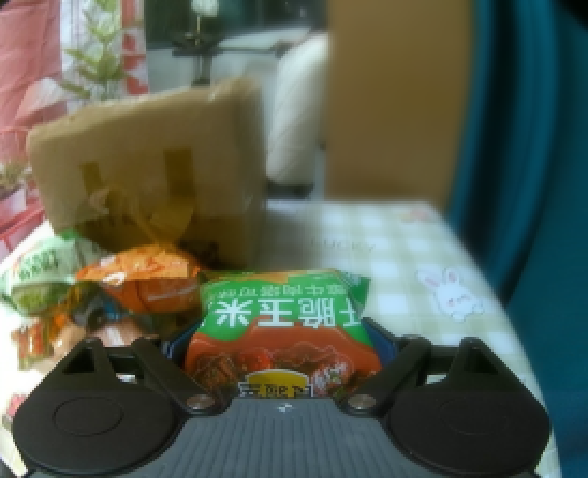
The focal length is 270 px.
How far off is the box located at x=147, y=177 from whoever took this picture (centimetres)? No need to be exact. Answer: 24 cm
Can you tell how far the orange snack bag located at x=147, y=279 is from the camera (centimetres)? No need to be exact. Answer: 19 cm
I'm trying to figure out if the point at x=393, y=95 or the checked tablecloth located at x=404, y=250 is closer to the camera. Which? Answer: the checked tablecloth located at x=404, y=250
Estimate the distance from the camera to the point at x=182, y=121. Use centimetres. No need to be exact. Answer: 21 cm
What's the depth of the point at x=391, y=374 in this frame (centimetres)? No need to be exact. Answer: 7 cm
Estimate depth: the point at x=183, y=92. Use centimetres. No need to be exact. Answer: 19 cm
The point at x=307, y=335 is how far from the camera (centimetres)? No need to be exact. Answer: 10 cm
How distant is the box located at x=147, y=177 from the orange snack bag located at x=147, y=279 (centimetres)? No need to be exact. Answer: 11 cm
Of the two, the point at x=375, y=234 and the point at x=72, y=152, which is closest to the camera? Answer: the point at x=72, y=152
